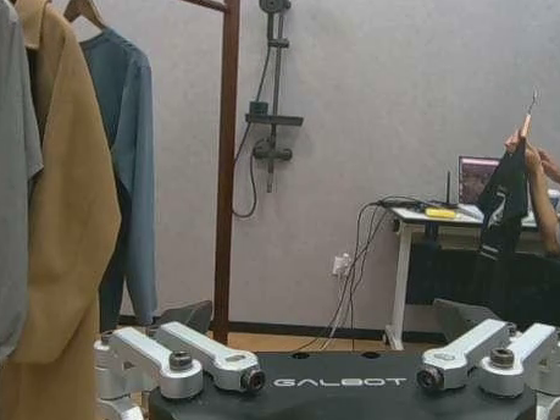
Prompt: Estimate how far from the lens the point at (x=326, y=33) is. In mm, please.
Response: I'd estimate 2342 mm.

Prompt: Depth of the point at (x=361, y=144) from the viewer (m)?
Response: Around 2.417 m.

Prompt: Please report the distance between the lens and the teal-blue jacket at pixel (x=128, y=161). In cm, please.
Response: Roughly 108.7 cm.

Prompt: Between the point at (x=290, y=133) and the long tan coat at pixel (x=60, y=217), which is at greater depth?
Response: I'd go with the point at (x=290, y=133).

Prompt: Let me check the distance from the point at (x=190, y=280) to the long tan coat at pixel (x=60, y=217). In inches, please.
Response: About 64.5 in apart.

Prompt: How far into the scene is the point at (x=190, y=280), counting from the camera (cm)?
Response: The camera is 253.5 cm from the point at (x=190, y=280).

